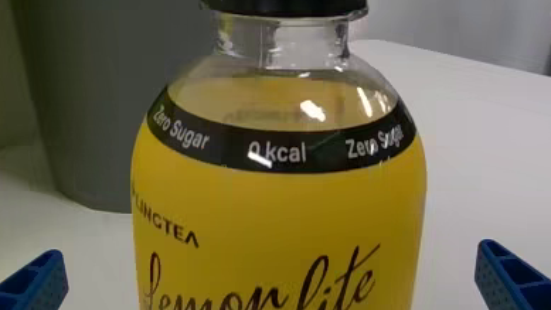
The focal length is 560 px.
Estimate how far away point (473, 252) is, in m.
0.347
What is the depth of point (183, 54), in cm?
33.6
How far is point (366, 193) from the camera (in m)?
0.094
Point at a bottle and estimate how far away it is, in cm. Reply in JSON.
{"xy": [278, 271], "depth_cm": 9.3}
